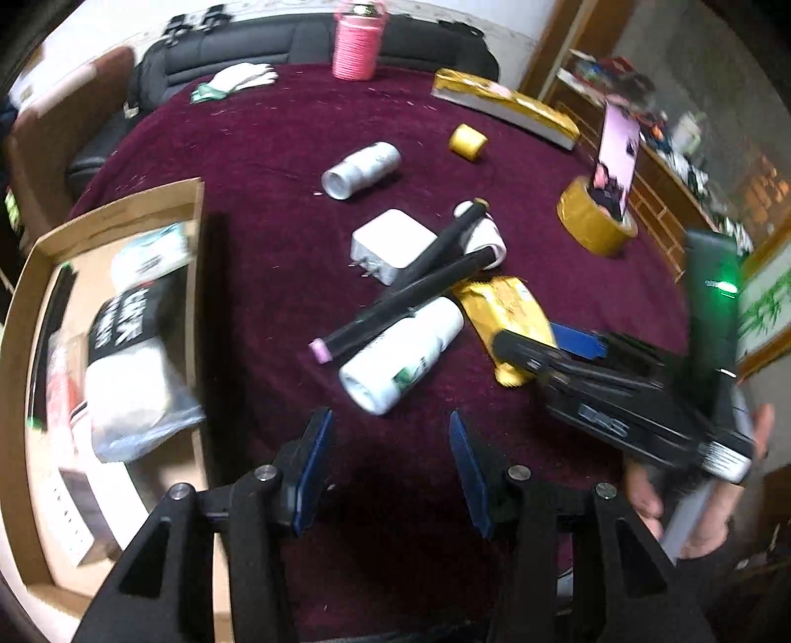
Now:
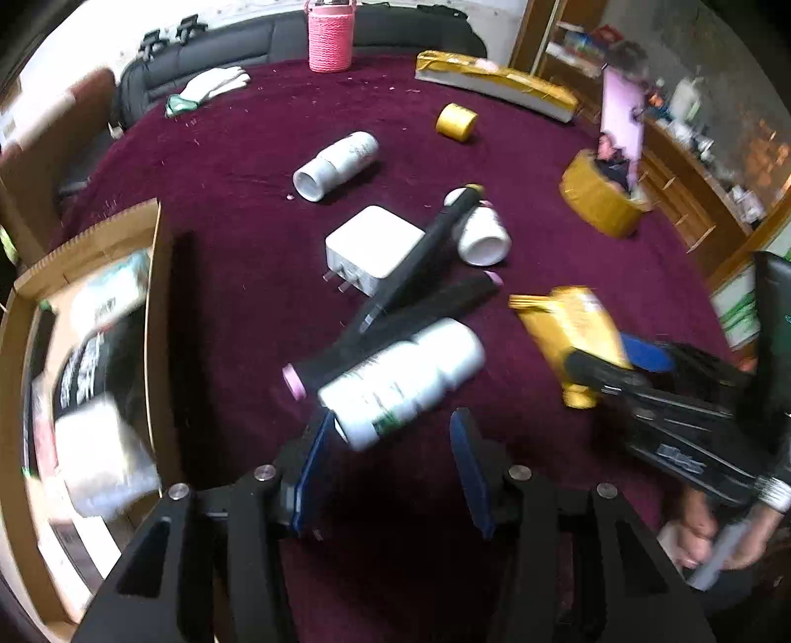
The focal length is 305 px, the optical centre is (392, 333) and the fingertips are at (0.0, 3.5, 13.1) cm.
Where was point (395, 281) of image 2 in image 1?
[412, 273]
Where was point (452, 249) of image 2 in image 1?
[459, 252]
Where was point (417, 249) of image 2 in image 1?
[431, 249]
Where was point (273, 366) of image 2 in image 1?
[300, 336]
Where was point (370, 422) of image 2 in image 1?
[390, 380]
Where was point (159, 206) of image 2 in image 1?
[200, 183]
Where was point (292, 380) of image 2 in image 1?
[317, 349]
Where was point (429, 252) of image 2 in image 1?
[441, 252]
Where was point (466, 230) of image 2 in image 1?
[472, 237]
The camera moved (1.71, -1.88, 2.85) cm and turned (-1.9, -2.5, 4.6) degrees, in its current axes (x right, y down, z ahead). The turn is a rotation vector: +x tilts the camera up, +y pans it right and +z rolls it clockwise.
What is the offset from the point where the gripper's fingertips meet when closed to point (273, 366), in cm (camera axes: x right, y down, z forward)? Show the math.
Match in image 1: (300, 336)
Lens distortion: too large to triangulate
Depth ≈ 16.2 cm
Right of the camera ≈ -6.7 cm
Down from the camera ≈ 1.9 cm
From the fingertips = (right, down, depth) - fingertips = (-6.7, 1.9, 16.2) - (0.0, 3.5, 13.1) = (-6.7, -1.6, 3.1) cm
Between the fingers? no
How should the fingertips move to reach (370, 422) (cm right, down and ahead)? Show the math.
Match in image 1: (390, 380)
Lens distortion: small
Corrected for the turn = (390, 380) rotated by (1.9, 2.5, -4.6) degrees = (407, 369)
Parallax in y = 369 - 422 = -53 px
Pixels from centre = 369 - 333 = 36 px
Depth = (focal length * move down - pixels from centre * move ahead) / parallax = (305 * (-1.88) - 36 * 2.85) / (-53) = (-573.4 - 102.6) / (-53) = -676 / (-53) = 12.8 cm
Right of the camera = (x - centre x) * depth / focal length = (370 - 392) * 12.8 / 305 = -0.9 cm
Down from the camera = (y - centre y) * depth / focal length = (422 - 333) * 12.8 / 305 = 3.7 cm
From the fingertips = (right, down, depth) - fingertips = (-0.9, 3.7, 12.8) - (0.0, 3.5, 13.1) = (-0.9, 0.2, -0.3) cm
Between the fingers? yes
